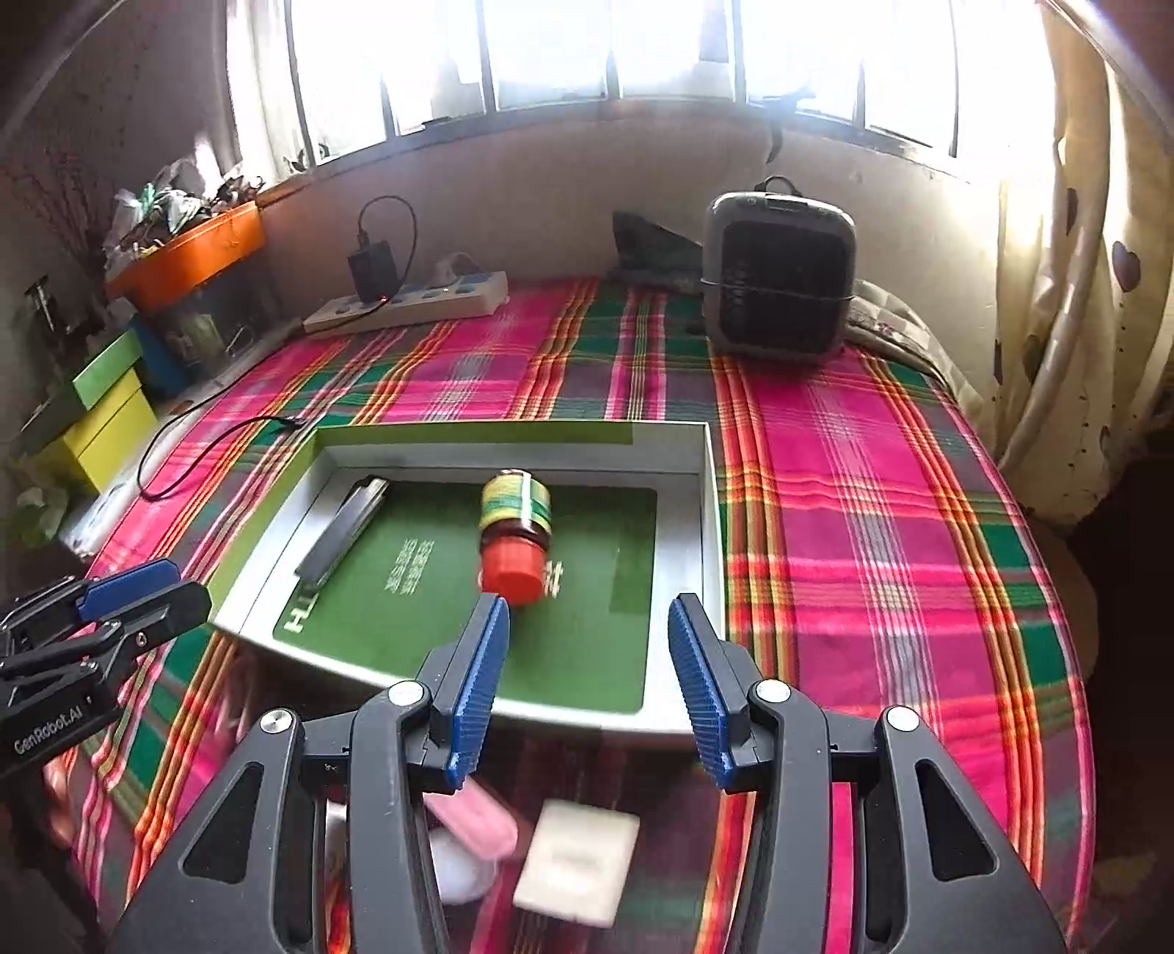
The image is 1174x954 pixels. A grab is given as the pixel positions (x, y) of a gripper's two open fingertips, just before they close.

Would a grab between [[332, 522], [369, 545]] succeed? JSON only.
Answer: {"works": true}

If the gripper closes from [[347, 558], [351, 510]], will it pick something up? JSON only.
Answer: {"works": false, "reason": "too_narrow"}

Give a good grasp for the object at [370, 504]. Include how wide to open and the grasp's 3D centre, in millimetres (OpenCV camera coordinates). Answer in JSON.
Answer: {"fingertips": [[317, 518], [398, 535]], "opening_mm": 65, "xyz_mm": [-131, 19, 235]}

